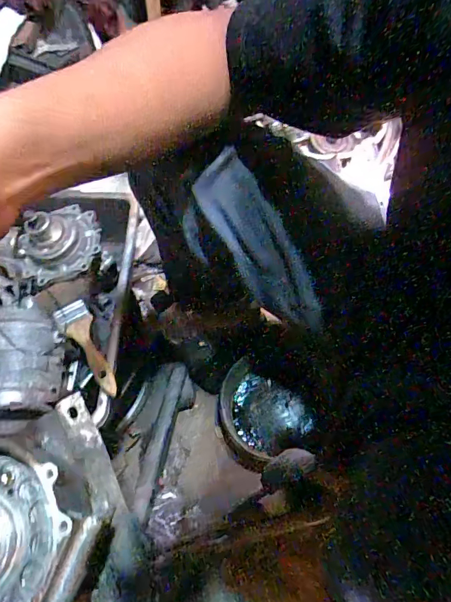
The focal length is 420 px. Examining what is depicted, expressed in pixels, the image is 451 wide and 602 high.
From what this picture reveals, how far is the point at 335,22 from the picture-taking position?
0.317 metres

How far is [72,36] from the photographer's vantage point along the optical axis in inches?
37.48

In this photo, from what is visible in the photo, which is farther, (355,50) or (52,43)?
(52,43)

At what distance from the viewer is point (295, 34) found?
31.8cm

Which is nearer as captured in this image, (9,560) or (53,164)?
(53,164)

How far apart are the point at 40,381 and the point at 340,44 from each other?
1.663 ft

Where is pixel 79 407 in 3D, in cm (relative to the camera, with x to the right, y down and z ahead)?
(-12.9, 9.4, 36.7)

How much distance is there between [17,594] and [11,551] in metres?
0.024

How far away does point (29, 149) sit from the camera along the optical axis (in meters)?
0.212

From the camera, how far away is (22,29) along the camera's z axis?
34.95 inches

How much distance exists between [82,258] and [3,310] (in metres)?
0.129

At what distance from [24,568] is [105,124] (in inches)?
10.80

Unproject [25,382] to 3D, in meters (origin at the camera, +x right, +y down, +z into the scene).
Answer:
(-0.258, 0.105, 0.538)

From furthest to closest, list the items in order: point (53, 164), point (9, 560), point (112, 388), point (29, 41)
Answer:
point (29, 41) → point (112, 388) → point (9, 560) → point (53, 164)

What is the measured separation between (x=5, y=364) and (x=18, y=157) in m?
0.413

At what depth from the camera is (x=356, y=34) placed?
329mm

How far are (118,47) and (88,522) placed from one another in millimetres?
310

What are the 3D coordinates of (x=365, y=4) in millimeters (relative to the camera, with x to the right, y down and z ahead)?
(103, -220, 308)

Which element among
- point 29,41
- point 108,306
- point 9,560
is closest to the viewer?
point 9,560

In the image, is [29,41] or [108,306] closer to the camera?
[108,306]

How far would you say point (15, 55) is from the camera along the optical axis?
91.7 centimetres

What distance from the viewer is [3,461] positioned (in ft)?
0.905

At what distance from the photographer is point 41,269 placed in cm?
60.6
